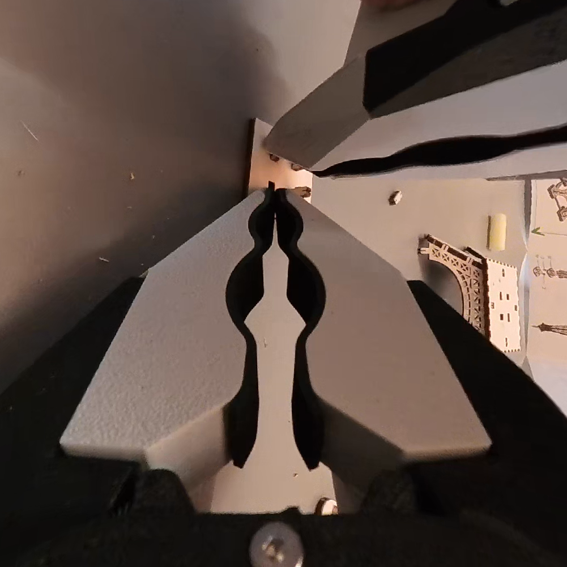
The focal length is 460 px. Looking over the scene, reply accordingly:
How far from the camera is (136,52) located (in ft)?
0.390

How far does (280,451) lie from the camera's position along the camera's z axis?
0.163 meters

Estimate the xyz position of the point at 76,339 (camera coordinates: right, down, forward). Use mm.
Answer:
(-37, 9, 82)

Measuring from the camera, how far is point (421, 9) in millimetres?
95

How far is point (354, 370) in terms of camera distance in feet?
0.255

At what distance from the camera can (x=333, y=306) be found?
0.294ft

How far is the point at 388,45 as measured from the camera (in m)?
0.086

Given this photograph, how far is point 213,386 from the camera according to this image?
0.074 meters

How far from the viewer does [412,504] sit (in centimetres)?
6.1

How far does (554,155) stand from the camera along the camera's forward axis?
10.9 centimetres
